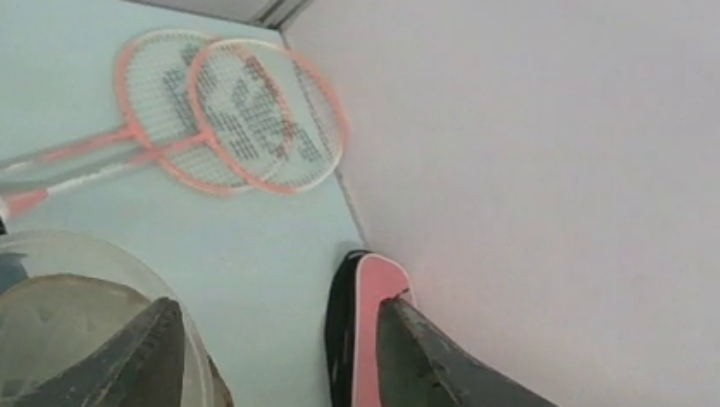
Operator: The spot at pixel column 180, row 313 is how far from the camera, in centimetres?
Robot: I'd estimate 13.6 centimetres.
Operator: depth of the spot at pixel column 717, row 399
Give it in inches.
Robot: The camera is 27.3 inches from the spot at pixel column 717, row 399.
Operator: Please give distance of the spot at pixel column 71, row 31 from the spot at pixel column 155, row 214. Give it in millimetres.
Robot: About 205 millimetres, straight-line.
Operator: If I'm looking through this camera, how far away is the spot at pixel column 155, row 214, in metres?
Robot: I'd estimate 0.684 metres.
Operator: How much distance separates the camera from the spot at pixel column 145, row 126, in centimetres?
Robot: Estimated at 72.1 centimetres.
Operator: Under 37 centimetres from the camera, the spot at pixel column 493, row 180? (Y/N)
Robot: N
